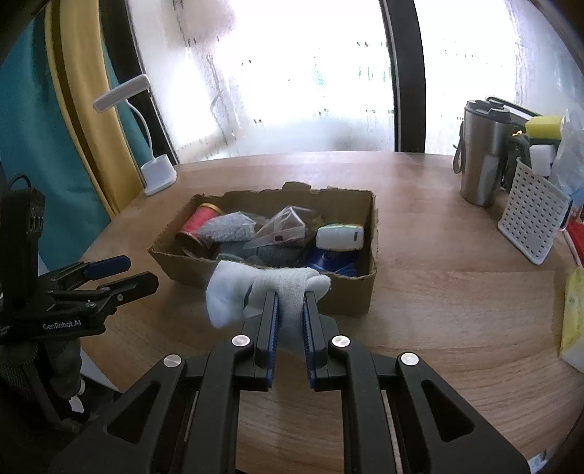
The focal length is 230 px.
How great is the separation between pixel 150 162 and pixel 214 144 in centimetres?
21.8

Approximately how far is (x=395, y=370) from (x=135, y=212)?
623 mm

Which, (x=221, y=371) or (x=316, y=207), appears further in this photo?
(x=316, y=207)

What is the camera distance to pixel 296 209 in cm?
24.3

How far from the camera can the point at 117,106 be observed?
432 mm

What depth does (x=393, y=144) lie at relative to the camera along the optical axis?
51.5 cm

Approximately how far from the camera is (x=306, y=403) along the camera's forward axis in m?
0.157

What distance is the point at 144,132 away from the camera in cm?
58.9

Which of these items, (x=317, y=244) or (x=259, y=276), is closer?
(x=259, y=276)

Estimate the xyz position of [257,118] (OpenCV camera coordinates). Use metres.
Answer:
(-0.090, -0.337, 0.566)

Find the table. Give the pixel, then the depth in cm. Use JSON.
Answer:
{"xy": [438, 303], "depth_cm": 19.4}

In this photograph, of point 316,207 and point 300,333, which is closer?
point 300,333

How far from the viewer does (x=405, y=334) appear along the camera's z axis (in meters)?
0.182

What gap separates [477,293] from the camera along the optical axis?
0.184m

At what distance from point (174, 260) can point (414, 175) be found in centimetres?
42.3

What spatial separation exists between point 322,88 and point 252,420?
2.056ft

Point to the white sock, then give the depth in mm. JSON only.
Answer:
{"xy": [277, 288], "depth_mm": 121}

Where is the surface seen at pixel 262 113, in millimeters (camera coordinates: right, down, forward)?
(-75, -345, 552)

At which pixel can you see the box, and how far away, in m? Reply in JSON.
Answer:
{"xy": [350, 292], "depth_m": 0.176}

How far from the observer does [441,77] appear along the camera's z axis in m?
0.320
